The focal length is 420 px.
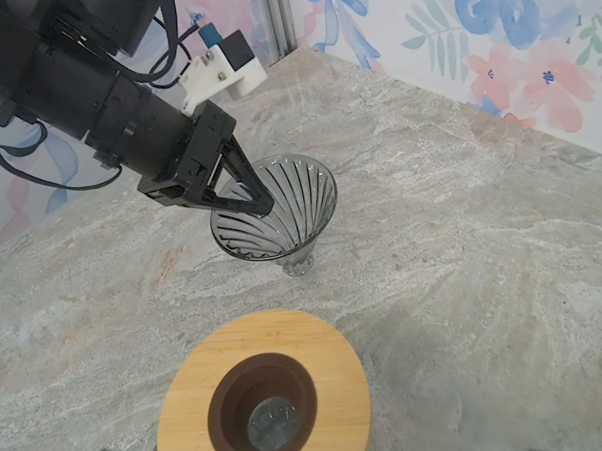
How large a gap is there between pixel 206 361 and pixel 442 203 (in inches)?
11.57

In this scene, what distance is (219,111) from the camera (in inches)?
12.76

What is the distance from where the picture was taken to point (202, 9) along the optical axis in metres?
0.662

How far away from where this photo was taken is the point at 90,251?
50.4 centimetres

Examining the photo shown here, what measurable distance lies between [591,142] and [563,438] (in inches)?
12.24

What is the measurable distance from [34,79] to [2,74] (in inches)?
0.87

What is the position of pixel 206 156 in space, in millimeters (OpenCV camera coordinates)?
(-70, -48, 323)

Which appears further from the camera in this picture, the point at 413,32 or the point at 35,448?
the point at 413,32

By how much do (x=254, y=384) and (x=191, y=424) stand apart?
0.129 feet

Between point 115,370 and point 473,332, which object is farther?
point 115,370

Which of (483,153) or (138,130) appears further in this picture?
(483,153)

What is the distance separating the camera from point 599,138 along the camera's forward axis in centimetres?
44.4

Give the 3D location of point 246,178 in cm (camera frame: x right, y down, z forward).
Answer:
(-4.7, -3.8, 37.2)

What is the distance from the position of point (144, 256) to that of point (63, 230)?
0.132 metres

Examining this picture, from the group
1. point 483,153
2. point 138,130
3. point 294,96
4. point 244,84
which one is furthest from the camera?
point 294,96

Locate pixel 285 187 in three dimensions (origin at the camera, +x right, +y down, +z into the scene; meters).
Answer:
(-0.014, -0.032, 0.389)

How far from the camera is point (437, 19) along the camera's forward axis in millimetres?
519

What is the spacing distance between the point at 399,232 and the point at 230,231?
0.175 meters

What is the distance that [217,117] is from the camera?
323mm

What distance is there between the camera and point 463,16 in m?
0.490

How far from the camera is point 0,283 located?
49.9 centimetres

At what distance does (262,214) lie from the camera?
37.3 centimetres

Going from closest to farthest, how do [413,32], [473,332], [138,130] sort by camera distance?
[138,130]
[473,332]
[413,32]
